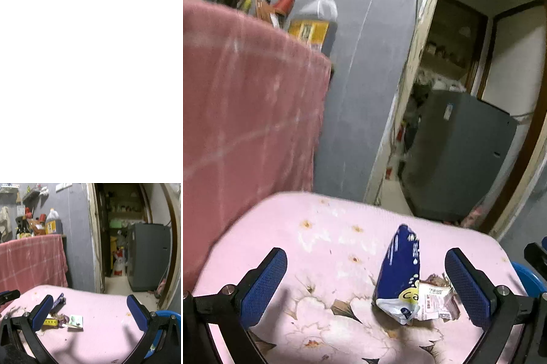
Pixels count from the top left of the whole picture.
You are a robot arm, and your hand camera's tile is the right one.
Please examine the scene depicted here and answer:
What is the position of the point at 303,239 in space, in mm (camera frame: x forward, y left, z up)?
(203, 72, -66)

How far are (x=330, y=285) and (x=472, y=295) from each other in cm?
13.9

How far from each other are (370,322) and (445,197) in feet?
3.659

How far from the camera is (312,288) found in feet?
0.498

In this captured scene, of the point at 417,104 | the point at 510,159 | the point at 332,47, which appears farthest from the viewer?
the point at 417,104

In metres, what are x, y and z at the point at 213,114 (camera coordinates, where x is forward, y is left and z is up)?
(0.119, 0.135, 0.064)

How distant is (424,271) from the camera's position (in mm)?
211

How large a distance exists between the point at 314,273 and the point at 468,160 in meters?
1.086

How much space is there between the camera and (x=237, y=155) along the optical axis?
0.182 metres

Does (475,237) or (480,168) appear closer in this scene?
(475,237)

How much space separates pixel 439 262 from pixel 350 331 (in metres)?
0.160

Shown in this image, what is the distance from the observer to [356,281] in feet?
0.583

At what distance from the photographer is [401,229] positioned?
10.11 inches

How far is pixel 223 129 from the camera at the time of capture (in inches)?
5.55

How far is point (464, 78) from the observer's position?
59.90 inches

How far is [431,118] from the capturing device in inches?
46.43

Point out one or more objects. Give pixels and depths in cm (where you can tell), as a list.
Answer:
- small printed wrapper (434, 302)
- pink flowered tablecloth (333, 234): 22.3 cm

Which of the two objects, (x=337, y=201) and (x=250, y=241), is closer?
(x=250, y=241)
